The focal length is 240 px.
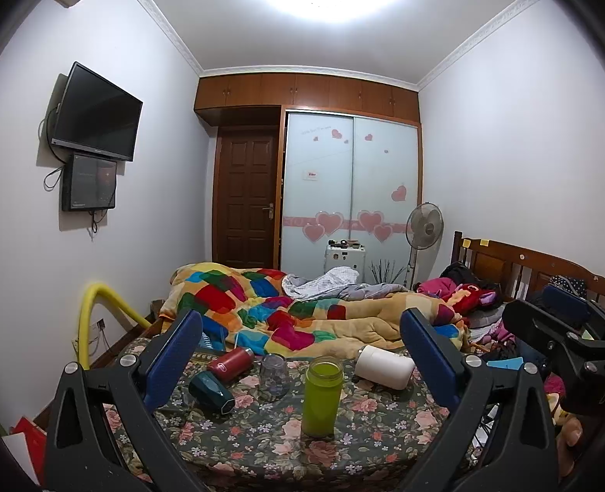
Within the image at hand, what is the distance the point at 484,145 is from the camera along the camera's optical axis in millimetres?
1270

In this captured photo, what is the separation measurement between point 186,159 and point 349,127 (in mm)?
1820

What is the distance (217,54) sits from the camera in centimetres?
175.8

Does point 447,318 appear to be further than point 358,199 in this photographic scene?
No

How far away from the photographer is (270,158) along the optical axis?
292.6cm

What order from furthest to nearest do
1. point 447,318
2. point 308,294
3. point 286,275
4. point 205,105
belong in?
point 205,105 > point 286,275 > point 308,294 > point 447,318

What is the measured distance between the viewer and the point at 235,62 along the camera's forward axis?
1963mm

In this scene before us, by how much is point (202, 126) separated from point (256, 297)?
8.006ft

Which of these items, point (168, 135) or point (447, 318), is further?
point (168, 135)

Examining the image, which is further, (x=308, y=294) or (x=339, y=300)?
(x=308, y=294)

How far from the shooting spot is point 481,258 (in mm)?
1337

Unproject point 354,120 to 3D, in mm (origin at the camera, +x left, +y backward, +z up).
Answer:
(-569, -2291, 1366)

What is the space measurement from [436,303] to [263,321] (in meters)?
0.782

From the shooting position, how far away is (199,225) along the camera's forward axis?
285.2cm

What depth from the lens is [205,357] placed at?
694mm

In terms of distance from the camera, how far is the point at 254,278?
4.375 ft

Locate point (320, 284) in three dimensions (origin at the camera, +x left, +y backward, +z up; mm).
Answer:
(-105, -1347, -219)

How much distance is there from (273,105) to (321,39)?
0.914 m

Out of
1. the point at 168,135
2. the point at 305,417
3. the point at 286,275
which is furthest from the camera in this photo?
the point at 168,135

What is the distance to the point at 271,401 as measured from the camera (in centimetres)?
44.8

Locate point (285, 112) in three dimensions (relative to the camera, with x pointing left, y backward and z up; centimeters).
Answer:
(17.8, -224.5, 142.3)

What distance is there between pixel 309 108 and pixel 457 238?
1931 millimetres

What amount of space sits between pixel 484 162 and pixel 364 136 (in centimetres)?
135.4
